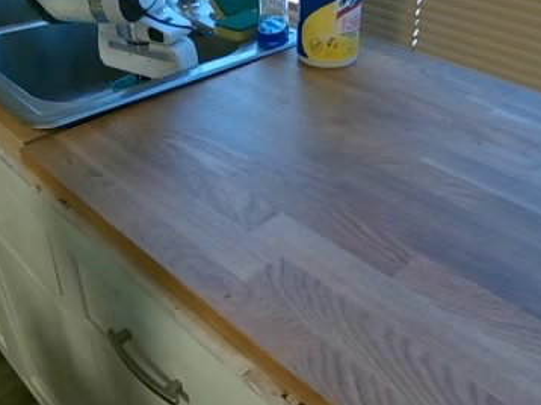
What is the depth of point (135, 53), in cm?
102.1
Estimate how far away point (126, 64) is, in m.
1.05
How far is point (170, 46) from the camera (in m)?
0.96
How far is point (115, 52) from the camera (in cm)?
104.7
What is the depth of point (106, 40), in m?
1.04
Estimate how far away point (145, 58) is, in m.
1.01
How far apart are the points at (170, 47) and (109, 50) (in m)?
0.16
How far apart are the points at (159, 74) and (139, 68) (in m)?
0.04
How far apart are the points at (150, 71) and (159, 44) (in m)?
0.07
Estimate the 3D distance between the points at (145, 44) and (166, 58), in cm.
4.2
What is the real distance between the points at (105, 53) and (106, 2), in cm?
23.7
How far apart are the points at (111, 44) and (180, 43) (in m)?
0.16
